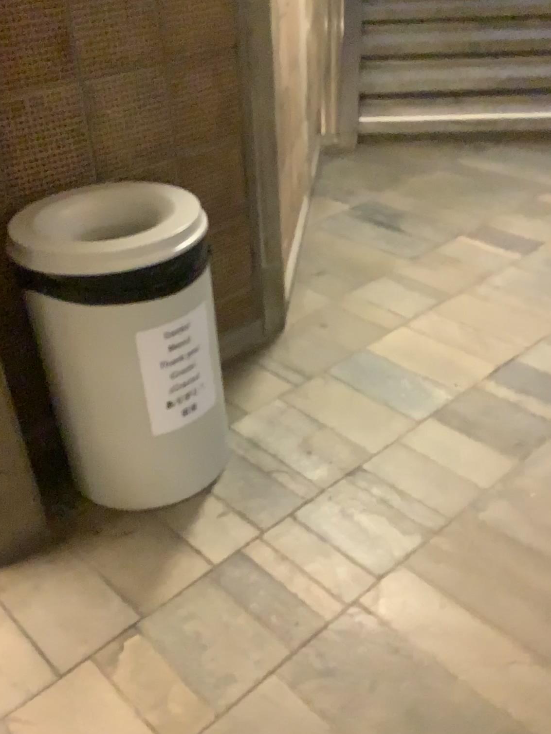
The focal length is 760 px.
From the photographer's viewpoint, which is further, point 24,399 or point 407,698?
point 24,399

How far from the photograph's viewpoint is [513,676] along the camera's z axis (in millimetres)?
1527

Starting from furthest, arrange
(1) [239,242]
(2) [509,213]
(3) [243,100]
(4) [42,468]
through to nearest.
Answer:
1. (2) [509,213]
2. (1) [239,242]
3. (3) [243,100]
4. (4) [42,468]

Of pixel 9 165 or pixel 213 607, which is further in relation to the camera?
pixel 9 165

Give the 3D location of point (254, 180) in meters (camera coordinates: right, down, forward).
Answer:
(-0.07, -0.59, 2.40)

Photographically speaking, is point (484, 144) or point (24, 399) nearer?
point (24, 399)

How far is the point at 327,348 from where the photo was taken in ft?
8.60

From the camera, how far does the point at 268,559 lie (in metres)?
1.83

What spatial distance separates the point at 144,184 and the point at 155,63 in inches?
13.1

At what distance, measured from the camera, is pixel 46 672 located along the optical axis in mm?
1592

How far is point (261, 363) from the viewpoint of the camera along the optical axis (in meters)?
2.57

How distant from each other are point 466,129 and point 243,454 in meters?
3.11

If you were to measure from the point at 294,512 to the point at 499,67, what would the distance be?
145 inches

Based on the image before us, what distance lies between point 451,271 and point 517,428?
3.38ft

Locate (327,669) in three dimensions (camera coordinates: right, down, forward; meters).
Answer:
(0.11, 0.62, 1.56)

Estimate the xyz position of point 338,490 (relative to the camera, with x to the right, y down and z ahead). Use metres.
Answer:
(0.17, 0.33, 2.02)

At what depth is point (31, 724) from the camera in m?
1.49

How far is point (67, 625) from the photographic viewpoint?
169 centimetres

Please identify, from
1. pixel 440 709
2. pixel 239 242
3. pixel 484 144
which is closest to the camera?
pixel 440 709

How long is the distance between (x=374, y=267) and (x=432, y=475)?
128cm

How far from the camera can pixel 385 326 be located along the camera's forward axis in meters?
2.72

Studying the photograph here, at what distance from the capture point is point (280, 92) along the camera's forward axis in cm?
284

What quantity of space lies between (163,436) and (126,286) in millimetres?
407
